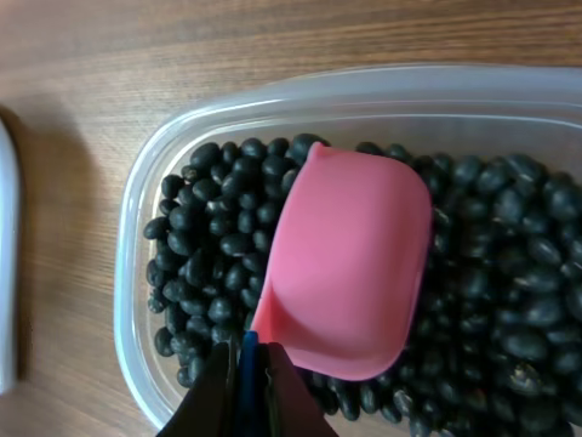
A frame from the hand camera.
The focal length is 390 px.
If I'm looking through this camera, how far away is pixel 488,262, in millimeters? about 126 mm
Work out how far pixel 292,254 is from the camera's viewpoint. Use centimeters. about 11.2 cm
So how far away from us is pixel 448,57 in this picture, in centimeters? about 16.5 cm
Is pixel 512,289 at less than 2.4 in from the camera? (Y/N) N
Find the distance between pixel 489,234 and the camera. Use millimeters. about 124 mm
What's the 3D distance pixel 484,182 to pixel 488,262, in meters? about 0.024 m
